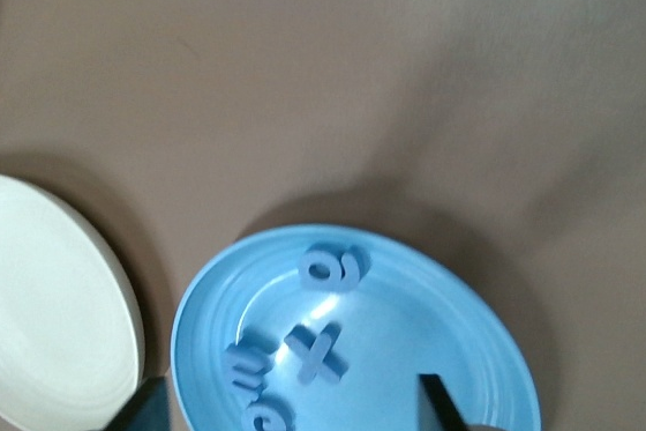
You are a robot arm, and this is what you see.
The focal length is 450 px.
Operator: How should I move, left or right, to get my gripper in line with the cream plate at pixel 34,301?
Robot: left
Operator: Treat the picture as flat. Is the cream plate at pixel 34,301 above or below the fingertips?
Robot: above
